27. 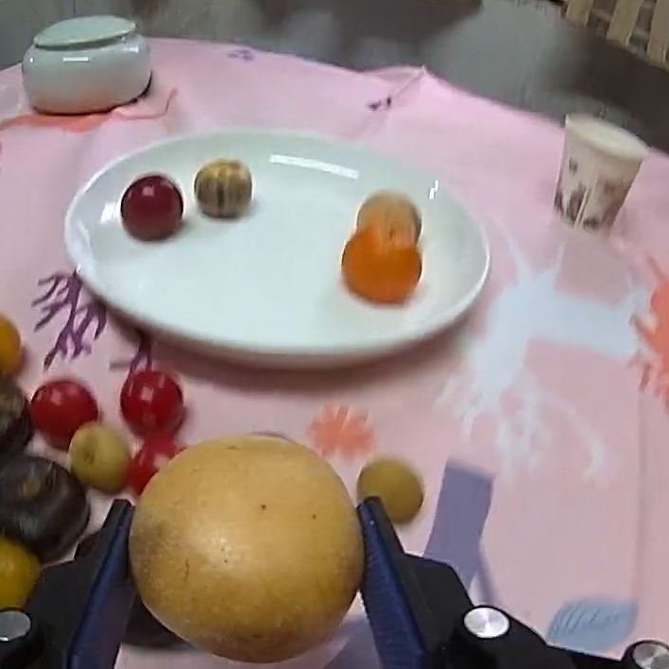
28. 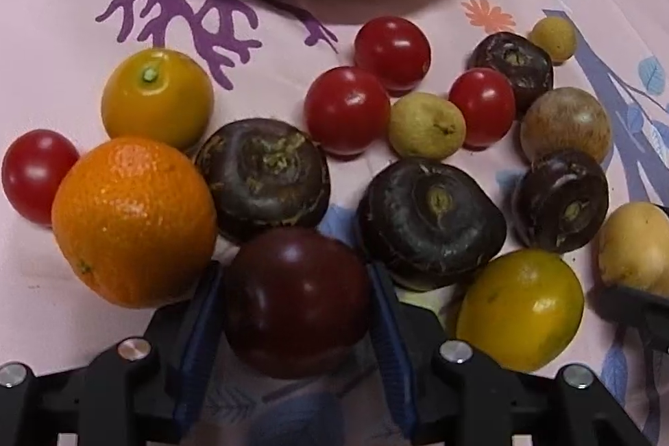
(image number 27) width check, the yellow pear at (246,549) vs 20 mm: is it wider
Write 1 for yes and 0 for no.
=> 1
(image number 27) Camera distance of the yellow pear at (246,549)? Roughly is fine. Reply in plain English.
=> The yellow pear at (246,549) sits about 93 mm away.
